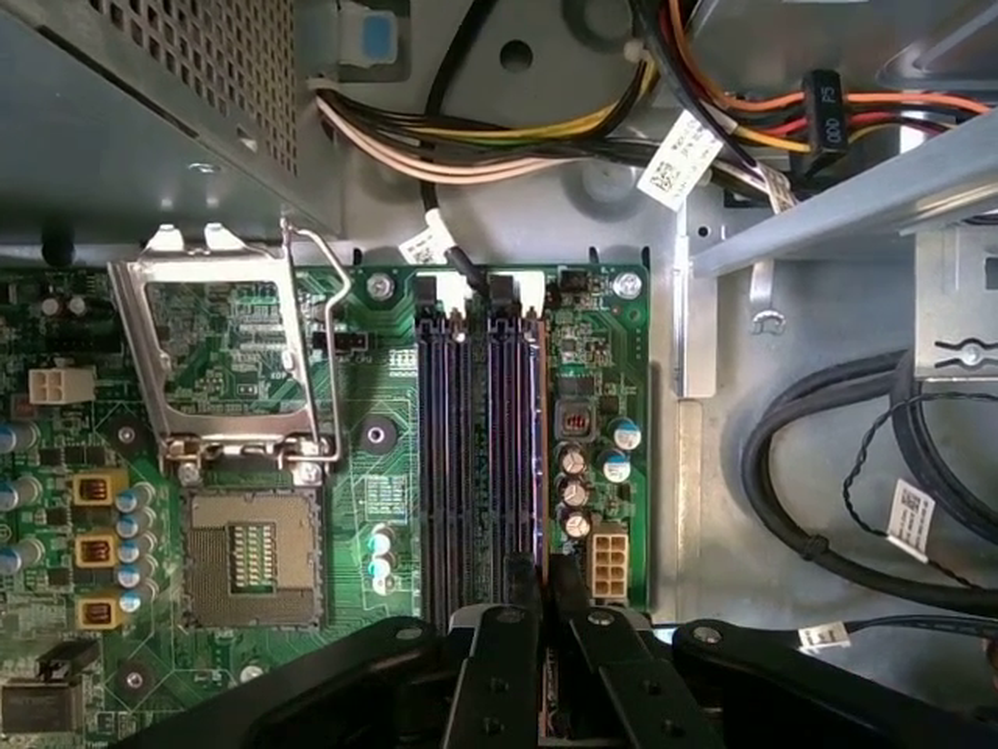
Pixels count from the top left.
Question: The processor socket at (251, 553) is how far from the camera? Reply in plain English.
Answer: The processor socket at (251, 553) has a depth from the camera of 18.2cm.

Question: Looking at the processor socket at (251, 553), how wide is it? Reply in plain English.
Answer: The physical width of the processor socket at (251, 553) comes out to 3.9cm.

